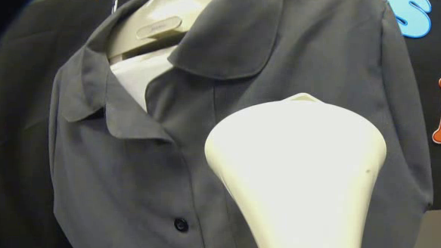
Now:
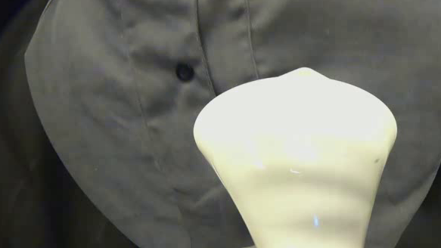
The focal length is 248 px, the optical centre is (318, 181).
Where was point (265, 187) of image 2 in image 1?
moved
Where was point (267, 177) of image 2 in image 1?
moved
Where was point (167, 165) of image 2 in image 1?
out of view
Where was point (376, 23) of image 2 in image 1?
out of view
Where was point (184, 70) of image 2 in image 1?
out of view
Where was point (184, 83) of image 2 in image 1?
out of view
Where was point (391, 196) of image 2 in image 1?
out of view
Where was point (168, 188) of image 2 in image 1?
out of view
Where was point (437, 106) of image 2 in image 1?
out of view
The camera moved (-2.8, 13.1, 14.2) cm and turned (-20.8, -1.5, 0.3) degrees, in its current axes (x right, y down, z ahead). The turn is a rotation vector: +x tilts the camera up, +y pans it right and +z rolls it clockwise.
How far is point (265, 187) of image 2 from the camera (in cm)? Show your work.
In image 1: it moved, so can't triangulate
Depth ~ 11.3 cm
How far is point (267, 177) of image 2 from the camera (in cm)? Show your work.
In image 1: it moved, so can't triangulate
Depth ~ 11.2 cm
